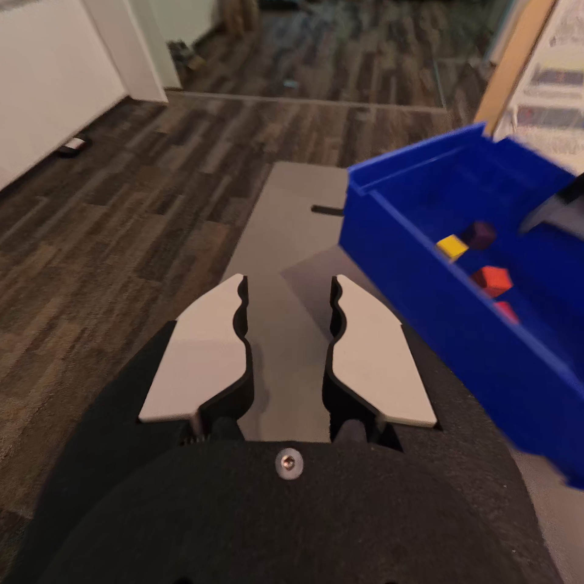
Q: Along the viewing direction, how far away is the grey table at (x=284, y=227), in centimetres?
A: 54.6 cm
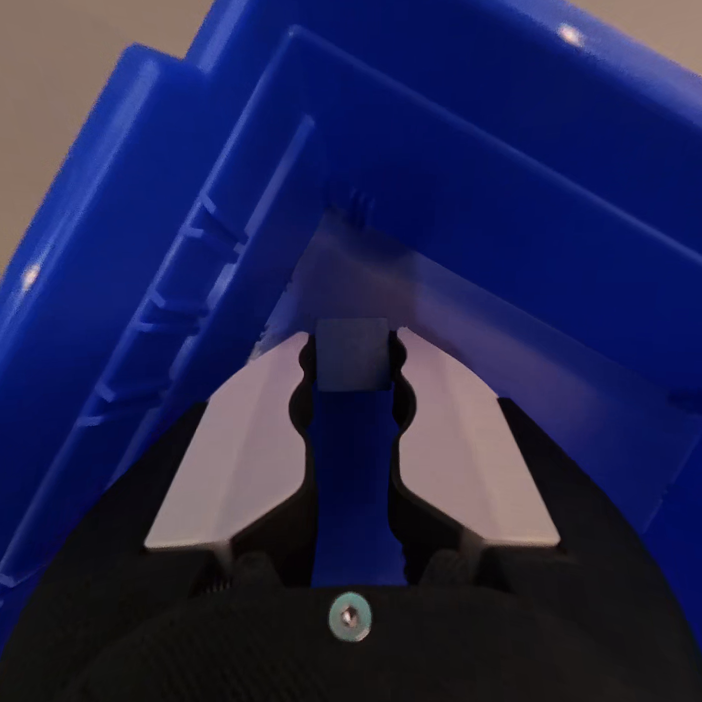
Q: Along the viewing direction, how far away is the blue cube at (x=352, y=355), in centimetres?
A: 12.6 cm
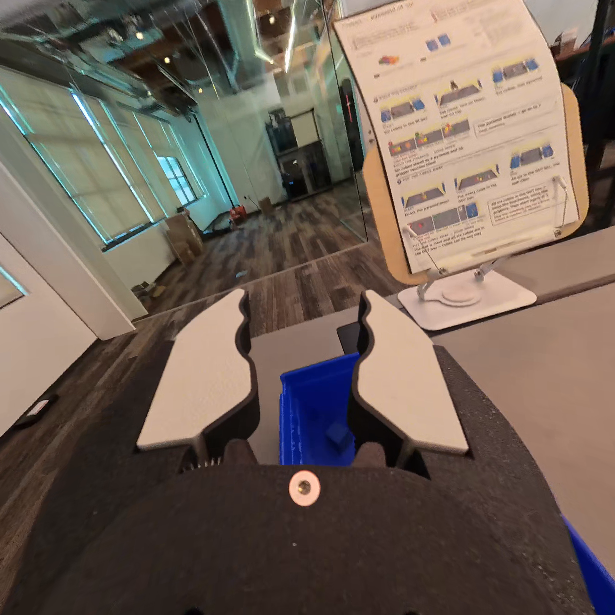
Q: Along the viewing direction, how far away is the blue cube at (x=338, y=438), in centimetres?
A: 35.7 cm
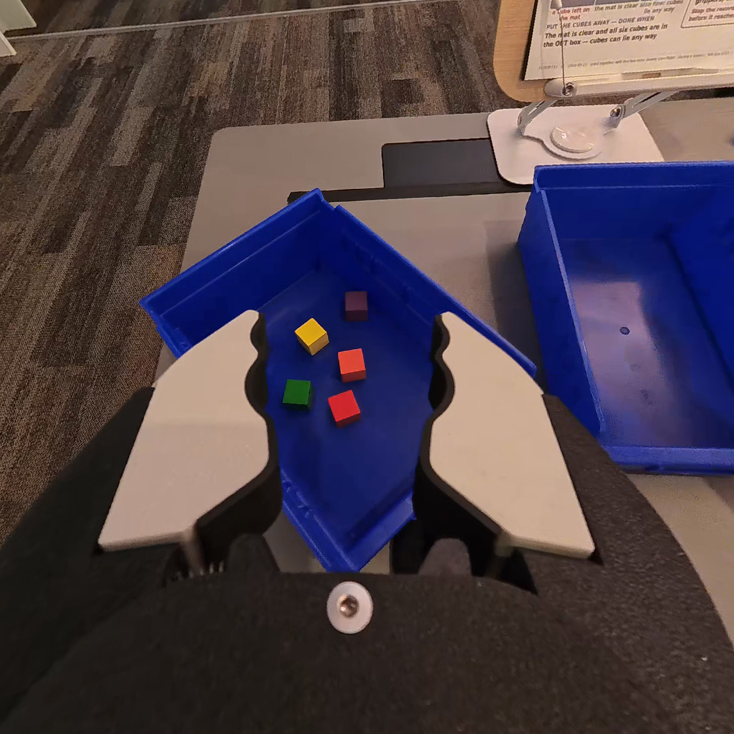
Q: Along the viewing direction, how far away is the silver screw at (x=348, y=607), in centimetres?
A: 5.5 cm
